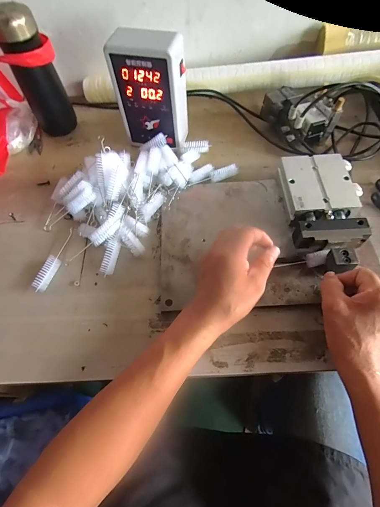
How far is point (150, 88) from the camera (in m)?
0.44
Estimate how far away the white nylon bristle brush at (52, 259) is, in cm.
43.5
